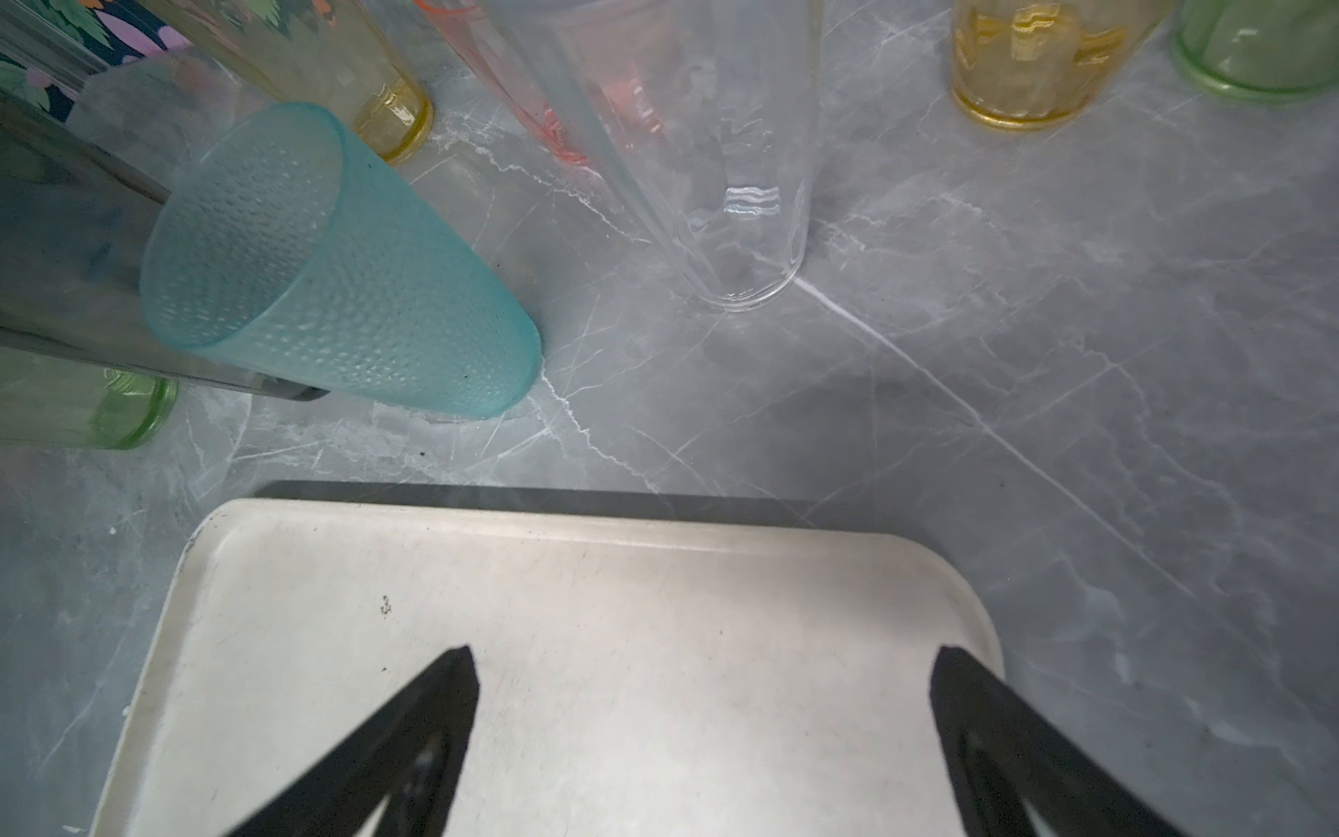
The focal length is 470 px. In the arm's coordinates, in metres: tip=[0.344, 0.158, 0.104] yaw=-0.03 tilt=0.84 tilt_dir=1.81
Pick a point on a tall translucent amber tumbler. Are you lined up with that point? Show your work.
Tall translucent amber tumbler: pixel (1039, 56)
Where the gripper would land if it went straight down: (762, 629)
Offset right in the image ≈ 0.117 m
Offset up in the image ≈ 0.188 m
Image right, in the arm's axes = (cos(yaw), sin(yaw)) = (cos(-0.03), sin(-0.03)) = (1.000, -0.030)
Image up, in the arm's axes = (-sin(yaw), cos(yaw)) = (0.030, 1.000)
Move = offset right × image right + offset up × image up = 0.117 × (1.000, -0.030) + 0.188 × (0.030, 1.000) = (0.123, 0.184) m
Goal = tip + move = (0.344, 0.158) + (0.123, 0.184) = (0.467, 0.342) m
Length of the move = √(0.123² + 0.184²) = 0.221 m
Lined up (within 0.02 m)? 0.221 ≥ 0.02, so no
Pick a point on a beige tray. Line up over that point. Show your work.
Beige tray: pixel (704, 667)
Where the gripper would land if it went straight down: (762, 629)
Offset right in the image ≈ -0.023 m
Offset up in the image ≈ -0.013 m
Image right, in the arm's axes = (cos(yaw), sin(yaw)) = (cos(-0.03), sin(-0.03)) = (1.000, -0.030)
Image up, in the arm's axes = (-sin(yaw), cos(yaw)) = (0.030, 1.000)
Move = offset right × image right + offset up × image up = -0.023 × (1.000, -0.030) + (-0.013) × (0.030, 1.000) = (-0.023, -0.012) m
Goal = tip + move = (0.344, 0.158) + (-0.023, -0.012) = (0.321, 0.146) m
Length of the move = √((-0.023)² + (-0.012)²) = 0.026 m
Lined up to begin with (within 0.02 m)? 0.026 ≥ 0.02, so no
